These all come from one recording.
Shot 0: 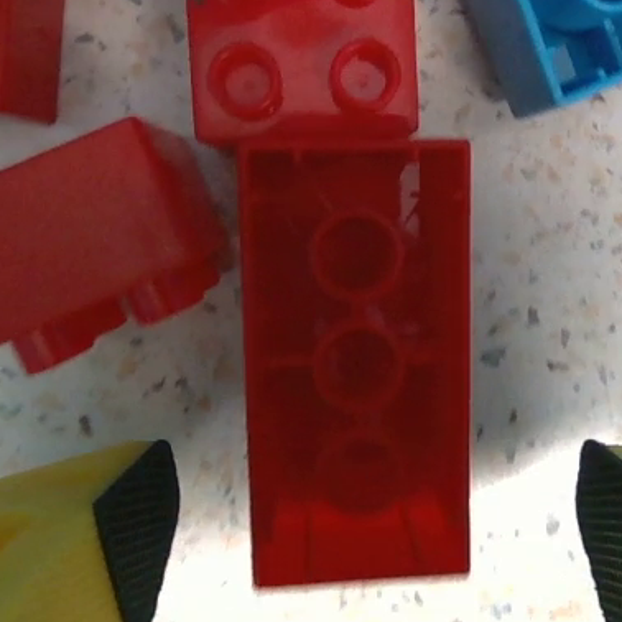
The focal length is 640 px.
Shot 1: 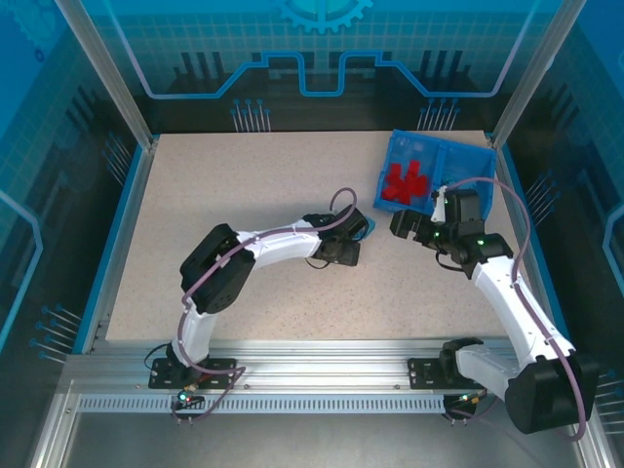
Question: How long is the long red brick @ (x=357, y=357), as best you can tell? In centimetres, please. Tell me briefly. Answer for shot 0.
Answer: 6.2 centimeters, roughly.

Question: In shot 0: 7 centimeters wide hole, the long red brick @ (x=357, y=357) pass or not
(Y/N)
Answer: Y.

